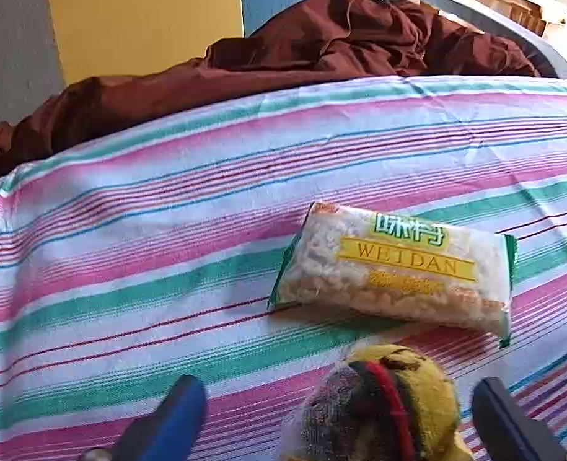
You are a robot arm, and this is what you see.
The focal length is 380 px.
(1) How do pixel (554,131) and pixel (401,67) compare, which is closer to the camera?
Solution: Pixel (554,131).
(2) the depth at pixel (69,146)? Give it in inches.
Solution: About 10.7 inches.
(3) Measure how far pixel (554,131) and pixel (391,39) are from each other. Give it in inches.
Solution: About 10.8 inches.
(4) Answer this for the image: pixel (391,39) closer to the camera than pixel (167,8)?
Solution: Yes.
(5) Find the depth of pixel (364,196). Give it in inches.
Solution: About 8.1 inches.
(6) Give me the direct distance from pixel (219,208) to pixel (364,196). Give it in inches.
Solution: About 3.1 inches.
(7) What is the distance between the camera and pixel (219,208)? Give it in inches.
Solution: About 8.0 inches.
(8) Could you tell me how far apart pixel (69,146) and pixel (401,67) really are? Give it in inches.
Solution: About 15.8 inches.
